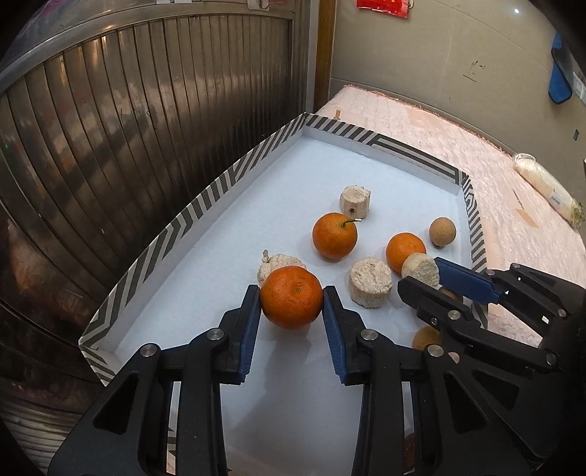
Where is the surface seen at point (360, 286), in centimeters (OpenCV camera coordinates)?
(4.4, 2.9, 13.3)

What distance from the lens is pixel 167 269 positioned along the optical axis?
0.148 meters

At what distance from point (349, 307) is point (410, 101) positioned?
29.23 inches

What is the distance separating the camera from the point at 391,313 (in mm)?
140

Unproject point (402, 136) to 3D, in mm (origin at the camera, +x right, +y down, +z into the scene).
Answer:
(188, -171, 316)

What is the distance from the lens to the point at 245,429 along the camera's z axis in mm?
93

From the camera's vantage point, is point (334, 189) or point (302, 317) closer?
point (302, 317)

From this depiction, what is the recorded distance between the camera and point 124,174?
20.4cm

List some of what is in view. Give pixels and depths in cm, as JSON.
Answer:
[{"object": "orange", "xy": [292, 297], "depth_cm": 10.5}, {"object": "metal shutter wall", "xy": [127, 129], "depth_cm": 18.2}, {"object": "white tray", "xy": [205, 205], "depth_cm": 16.4}]

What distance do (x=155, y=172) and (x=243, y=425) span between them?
292mm

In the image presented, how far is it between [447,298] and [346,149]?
0.220 metres

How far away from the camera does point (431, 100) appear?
1.733 feet

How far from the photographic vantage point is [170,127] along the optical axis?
0.244 metres

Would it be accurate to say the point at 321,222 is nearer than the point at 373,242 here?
Yes

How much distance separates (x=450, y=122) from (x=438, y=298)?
58.6 centimetres

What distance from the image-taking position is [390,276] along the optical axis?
5.35 inches

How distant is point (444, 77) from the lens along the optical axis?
444mm

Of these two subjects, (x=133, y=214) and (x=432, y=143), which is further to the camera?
(x=432, y=143)
